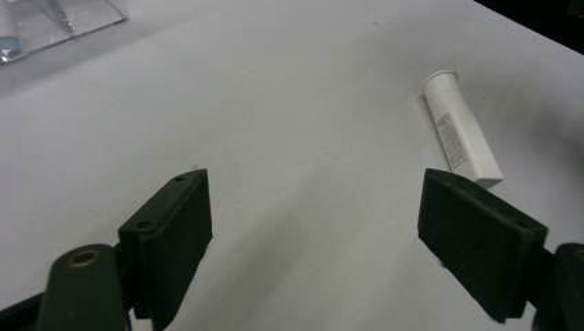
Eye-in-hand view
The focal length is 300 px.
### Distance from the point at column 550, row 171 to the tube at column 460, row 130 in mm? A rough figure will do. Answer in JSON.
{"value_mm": 89}

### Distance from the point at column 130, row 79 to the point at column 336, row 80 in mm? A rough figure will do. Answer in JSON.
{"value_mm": 146}

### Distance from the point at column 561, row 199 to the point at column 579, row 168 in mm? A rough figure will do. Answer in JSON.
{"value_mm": 43}

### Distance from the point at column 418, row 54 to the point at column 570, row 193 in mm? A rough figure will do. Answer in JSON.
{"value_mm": 159}

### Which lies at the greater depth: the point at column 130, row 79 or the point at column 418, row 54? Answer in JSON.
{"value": "point at column 418, row 54"}

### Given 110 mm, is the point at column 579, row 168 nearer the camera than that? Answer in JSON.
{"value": false}

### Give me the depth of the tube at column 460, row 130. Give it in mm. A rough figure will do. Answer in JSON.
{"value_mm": 195}

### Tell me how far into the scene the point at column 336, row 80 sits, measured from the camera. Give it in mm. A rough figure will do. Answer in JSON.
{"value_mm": 232}

